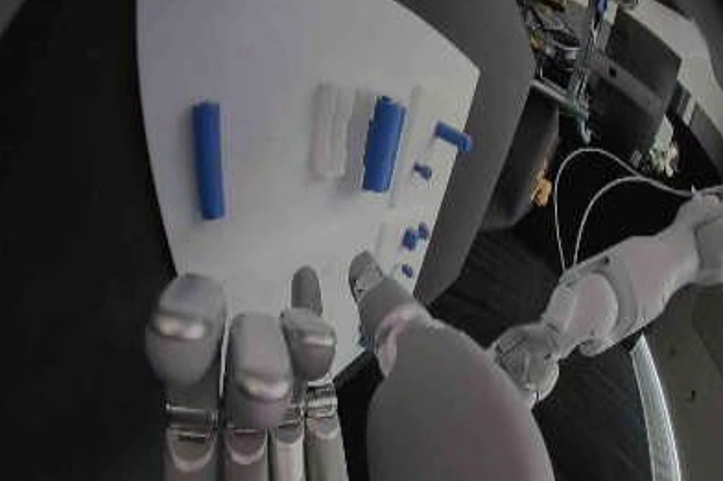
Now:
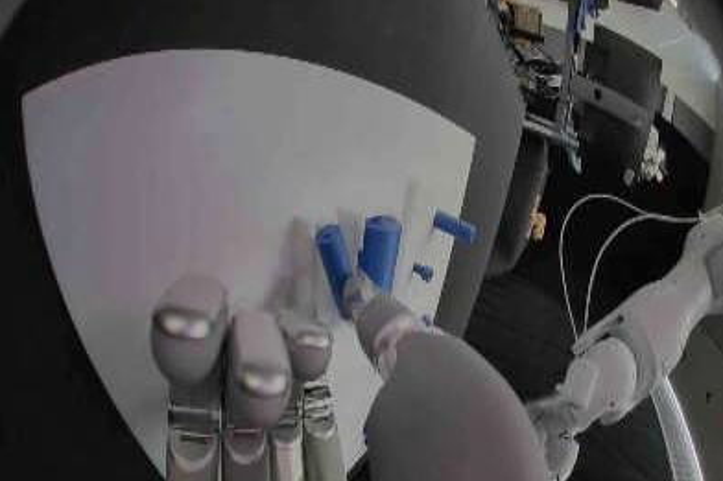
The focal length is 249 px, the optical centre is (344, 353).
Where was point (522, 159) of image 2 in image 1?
[531, 119]
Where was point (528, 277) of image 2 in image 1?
[530, 245]
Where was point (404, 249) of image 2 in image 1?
[406, 145]
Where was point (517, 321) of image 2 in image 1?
[514, 281]
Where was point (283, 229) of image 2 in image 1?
[311, 89]
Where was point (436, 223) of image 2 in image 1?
[438, 133]
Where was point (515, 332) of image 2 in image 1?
[511, 291]
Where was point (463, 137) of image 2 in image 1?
[469, 67]
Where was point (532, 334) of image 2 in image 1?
[528, 296]
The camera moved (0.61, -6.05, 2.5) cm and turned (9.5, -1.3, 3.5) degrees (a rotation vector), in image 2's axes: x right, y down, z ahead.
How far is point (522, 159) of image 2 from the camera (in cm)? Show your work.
Match in image 1: (531, 119)
Lens distortion: too large to triangulate
Depth by eye ≈ 93.6 cm
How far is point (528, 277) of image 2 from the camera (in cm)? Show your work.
Match in image 1: (530, 245)
Lens distortion: too large to triangulate
Depth by eye ≈ 242.5 cm
